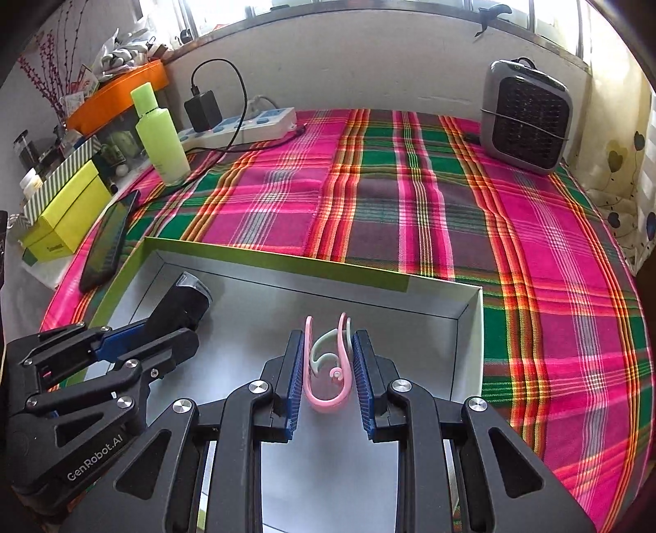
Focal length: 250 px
- nearer the camera? point [213, 108] or the pink clip at pixel [325, 369]
- The pink clip at pixel [325, 369] is the nearer one.
- Say the depth of point [267, 89]. In m, please.
- Maybe 0.411 metres.
- Distance from camera to point [478, 96] minus distance to point [230, 193]: what is it, in m?
- I'd say 0.082 metres.
- Can you tell how far point [126, 238] is from the camera, in m?
- Around 0.236 metres.
- Check: point [377, 448] nearer than 0.07 metres to camera? Reply YES or NO.
- NO
- Depth to point [296, 470], please. In m, please.
- About 0.099 metres from the camera.
